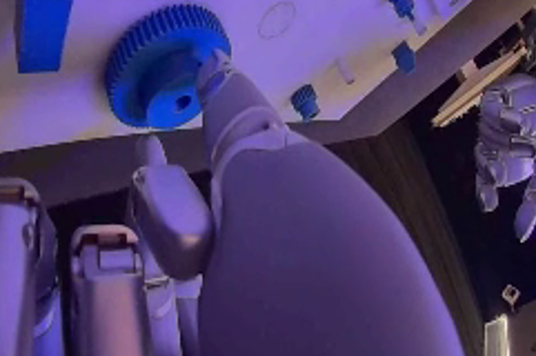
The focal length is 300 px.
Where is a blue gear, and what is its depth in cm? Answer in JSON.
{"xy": [165, 65], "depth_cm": 11.7}
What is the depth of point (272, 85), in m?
0.21
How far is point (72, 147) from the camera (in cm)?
16.0
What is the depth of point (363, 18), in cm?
18.9
